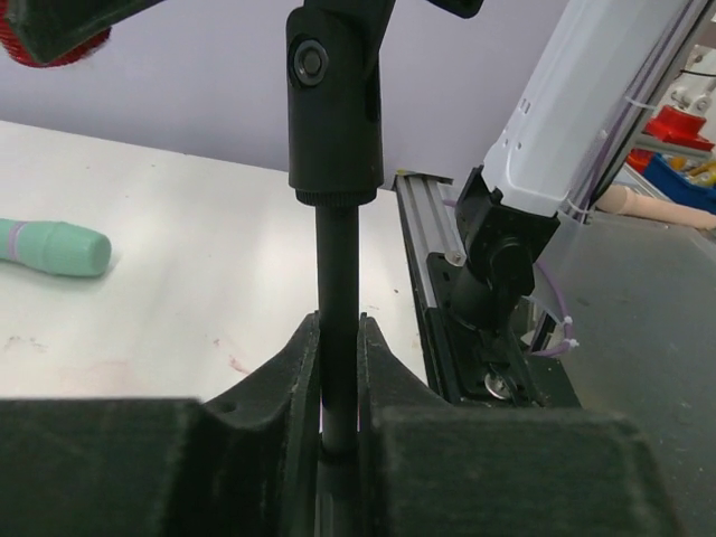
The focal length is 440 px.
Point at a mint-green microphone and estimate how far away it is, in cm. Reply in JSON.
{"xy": [63, 248], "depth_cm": 35.8}
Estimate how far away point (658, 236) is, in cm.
70.6
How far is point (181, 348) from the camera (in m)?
0.351
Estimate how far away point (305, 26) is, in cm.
9.7
